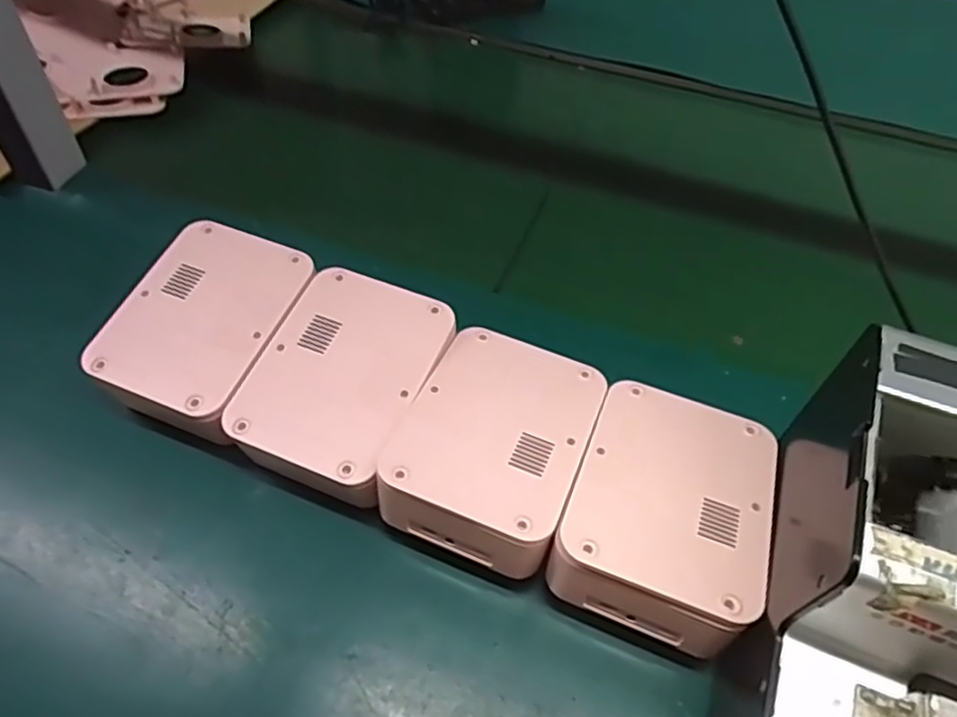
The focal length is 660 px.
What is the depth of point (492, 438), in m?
0.359
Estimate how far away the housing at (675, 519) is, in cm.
35.3
